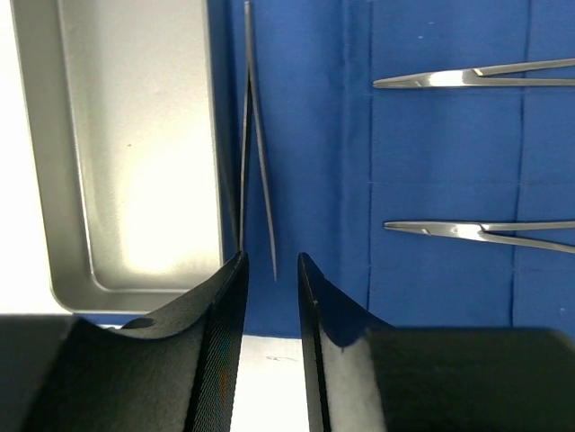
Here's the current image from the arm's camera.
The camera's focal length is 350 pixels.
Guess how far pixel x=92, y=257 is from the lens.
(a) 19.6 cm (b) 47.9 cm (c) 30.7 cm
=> (a) 19.6 cm
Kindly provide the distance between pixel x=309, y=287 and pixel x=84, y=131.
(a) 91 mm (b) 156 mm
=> (b) 156 mm
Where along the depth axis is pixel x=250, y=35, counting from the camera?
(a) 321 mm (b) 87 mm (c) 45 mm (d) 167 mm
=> (d) 167 mm
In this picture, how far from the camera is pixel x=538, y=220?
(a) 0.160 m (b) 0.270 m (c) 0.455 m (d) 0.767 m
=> (a) 0.160 m
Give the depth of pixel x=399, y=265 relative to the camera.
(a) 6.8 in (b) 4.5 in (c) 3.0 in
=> (a) 6.8 in
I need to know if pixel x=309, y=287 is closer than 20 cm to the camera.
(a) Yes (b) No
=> (a) Yes
